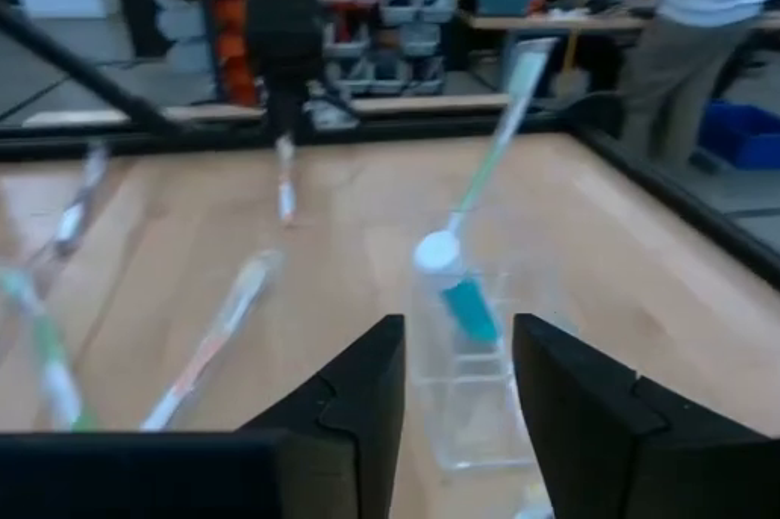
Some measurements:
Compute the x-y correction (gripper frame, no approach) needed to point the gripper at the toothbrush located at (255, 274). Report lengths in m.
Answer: left: 0.129 m and down: 0.091 m
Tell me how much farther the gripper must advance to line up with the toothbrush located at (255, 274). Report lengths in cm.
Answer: 24.1 cm
